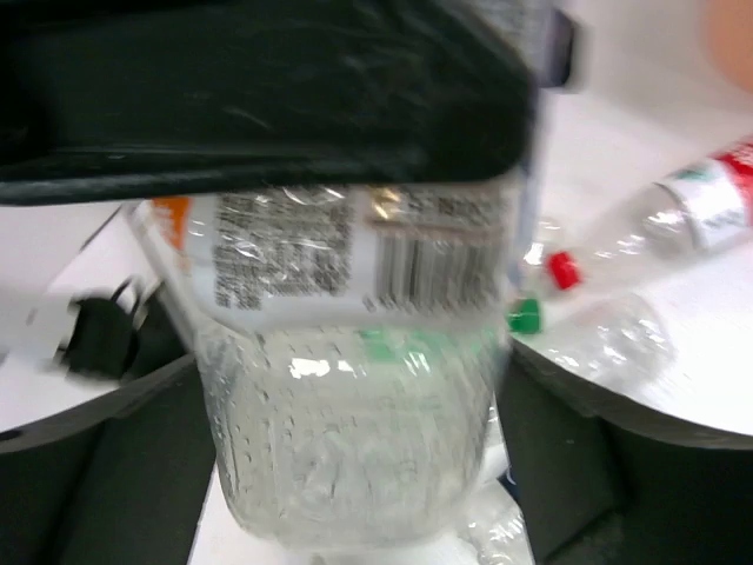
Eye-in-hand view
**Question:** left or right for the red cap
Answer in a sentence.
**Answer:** For the red cap, it's right.

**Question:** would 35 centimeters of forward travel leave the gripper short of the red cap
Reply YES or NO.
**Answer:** NO.

